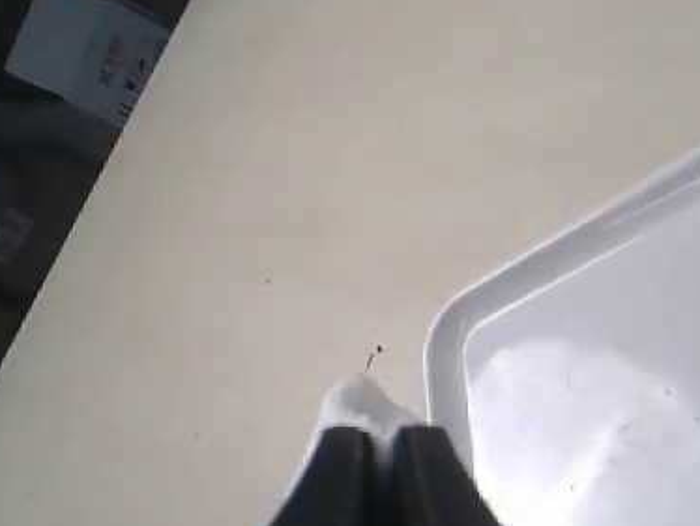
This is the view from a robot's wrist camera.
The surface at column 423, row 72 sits 59 centimeters from the camera.
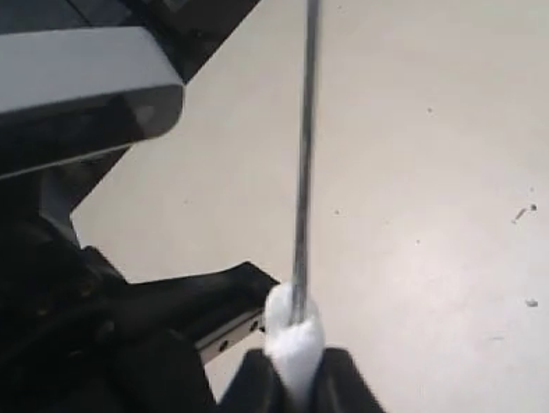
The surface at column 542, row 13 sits 51 centimeters from the camera.
